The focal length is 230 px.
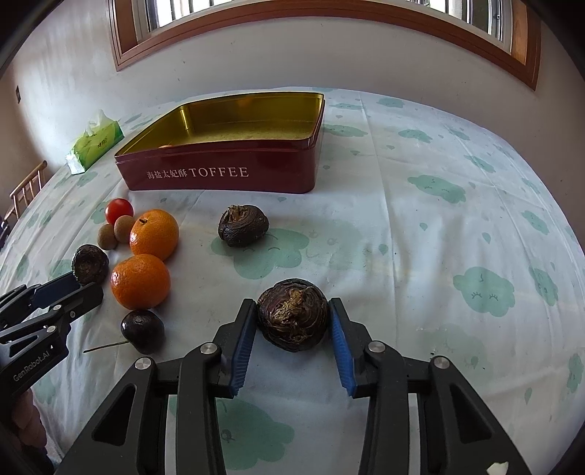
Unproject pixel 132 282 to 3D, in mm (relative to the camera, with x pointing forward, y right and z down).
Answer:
(107, -93, 20)

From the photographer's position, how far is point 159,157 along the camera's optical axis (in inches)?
7.10

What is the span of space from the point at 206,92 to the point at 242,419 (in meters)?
0.844

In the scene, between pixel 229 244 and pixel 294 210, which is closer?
pixel 229 244

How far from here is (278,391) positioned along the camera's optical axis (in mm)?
101

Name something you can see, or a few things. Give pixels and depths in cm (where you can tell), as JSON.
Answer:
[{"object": "red toffee tin", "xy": [219, 172], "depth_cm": 18.8}, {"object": "bench", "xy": [27, 190]}]

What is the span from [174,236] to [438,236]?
8.21 inches

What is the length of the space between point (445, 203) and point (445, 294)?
0.105m

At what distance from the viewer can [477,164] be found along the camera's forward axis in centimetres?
24.1

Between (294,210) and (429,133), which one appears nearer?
(294,210)

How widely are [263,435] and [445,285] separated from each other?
0.150m

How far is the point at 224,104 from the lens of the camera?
29.2 centimetres

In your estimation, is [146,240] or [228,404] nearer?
[228,404]

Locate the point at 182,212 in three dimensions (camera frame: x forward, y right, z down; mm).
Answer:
(188, -100, -33)

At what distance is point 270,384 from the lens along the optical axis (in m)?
0.103

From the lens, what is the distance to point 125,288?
10.5cm

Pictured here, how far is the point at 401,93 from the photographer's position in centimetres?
47.7

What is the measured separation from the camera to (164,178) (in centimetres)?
20.2
